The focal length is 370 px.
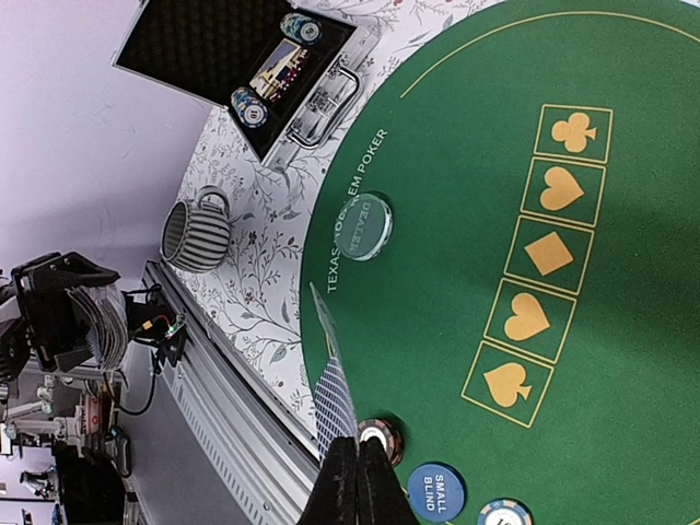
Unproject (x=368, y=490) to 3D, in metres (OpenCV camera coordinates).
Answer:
(0.004, 0.049, 0.070)

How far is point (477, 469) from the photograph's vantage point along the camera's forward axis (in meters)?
0.220

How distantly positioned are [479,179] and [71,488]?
4177mm

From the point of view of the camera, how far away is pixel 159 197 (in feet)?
2.417

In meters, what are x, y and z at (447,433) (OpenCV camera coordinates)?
(0.069, 0.124, 0.242)

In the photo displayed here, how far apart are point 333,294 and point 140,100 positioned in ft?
2.042

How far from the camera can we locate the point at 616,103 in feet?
0.653

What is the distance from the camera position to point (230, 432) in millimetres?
420

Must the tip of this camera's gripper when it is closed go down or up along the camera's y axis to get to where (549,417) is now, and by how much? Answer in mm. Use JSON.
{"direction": "down", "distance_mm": 46}

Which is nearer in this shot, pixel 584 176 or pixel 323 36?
pixel 584 176

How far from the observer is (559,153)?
22.6cm

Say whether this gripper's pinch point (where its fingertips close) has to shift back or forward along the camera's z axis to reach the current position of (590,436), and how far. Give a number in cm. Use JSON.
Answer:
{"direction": "forward", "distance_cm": 8.3}

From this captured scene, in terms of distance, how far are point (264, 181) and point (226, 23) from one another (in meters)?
0.253

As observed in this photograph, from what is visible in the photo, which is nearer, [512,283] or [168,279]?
[512,283]

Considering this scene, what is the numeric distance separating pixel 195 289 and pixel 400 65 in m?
0.438

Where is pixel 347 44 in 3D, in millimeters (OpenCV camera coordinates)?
(-5, -240, 367)

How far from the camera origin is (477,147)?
273 mm

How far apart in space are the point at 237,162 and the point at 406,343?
0.400 metres

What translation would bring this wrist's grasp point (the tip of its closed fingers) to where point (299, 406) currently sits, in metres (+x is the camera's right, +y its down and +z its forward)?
(-0.054, 0.093, 0.257)

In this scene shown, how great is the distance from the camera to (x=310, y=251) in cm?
38.0

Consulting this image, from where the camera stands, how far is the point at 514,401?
21.6 cm

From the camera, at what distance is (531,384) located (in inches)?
8.33

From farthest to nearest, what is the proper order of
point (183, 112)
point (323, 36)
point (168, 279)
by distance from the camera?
point (183, 112), point (168, 279), point (323, 36)

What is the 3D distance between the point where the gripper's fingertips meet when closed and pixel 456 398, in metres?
0.173

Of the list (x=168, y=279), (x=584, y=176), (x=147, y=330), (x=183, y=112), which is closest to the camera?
(x=584, y=176)

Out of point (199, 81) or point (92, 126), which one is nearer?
point (199, 81)

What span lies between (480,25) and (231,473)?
57.3 centimetres
